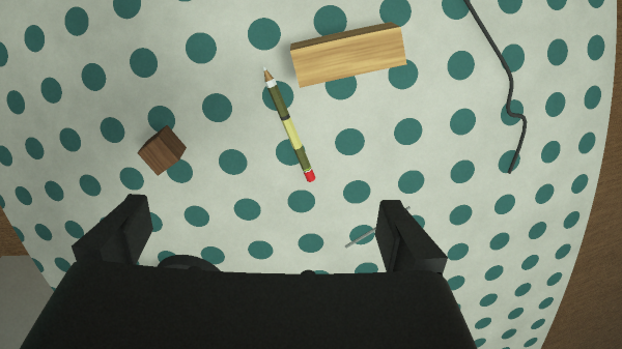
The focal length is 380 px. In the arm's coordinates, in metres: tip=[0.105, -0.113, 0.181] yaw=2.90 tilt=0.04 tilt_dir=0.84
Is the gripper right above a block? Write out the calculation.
Block: at (347, 54)
Going straight down, the gripper lands at: (279, 91)
Error right in the picture ~ 0.052 m
Error up in the picture ~ 0.040 m
Picture right, in the arm's axes = (cos(yaw), sin(yaw)) = (cos(2.90), sin(2.90)) = (-0.971, 0.239)
Picture up, in the arm's axes = (-sin(yaw), cos(yaw)) = (-0.239, -0.971)
Move = error right * picture right + error up * picture up = 0.052 * (-0.971, 0.239) + 0.040 * (-0.239, -0.971) = (-0.060, -0.026) m
Goal = tip + move = (0.105, -0.113) + (-0.060, -0.026) = (0.045, -0.139) m
Distance to move = sqrt((-0.060)**2 + (-0.026)**2) = 0.065 m
Lined up (within 0.02 m)? 0.065 >= 0.02, so no
